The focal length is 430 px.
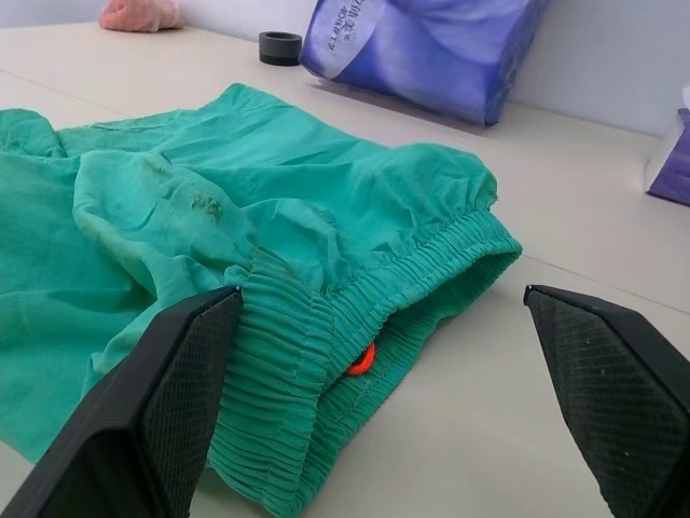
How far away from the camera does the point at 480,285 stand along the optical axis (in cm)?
20.0

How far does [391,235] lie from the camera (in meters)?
0.19

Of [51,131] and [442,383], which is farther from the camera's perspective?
[51,131]

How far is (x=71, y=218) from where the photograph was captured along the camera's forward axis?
0.521 ft

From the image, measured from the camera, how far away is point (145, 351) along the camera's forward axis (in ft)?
0.22

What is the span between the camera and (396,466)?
129 mm

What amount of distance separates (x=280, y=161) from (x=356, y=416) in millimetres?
197

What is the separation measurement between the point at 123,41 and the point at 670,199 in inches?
27.86

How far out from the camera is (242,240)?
14.1cm

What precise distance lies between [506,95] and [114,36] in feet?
1.89

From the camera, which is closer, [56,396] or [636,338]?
[636,338]

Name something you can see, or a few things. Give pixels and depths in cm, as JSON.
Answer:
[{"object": "gathered waistband", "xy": [356, 313], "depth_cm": 15.9}]

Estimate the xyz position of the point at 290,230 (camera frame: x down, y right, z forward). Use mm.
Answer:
(-12, -22, 182)

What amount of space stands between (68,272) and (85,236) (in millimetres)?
13

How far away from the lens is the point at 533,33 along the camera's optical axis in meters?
0.46

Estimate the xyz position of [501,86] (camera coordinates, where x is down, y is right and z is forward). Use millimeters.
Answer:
(-177, 165, 435)

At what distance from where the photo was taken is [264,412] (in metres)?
0.10

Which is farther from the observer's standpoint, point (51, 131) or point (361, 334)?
point (51, 131)
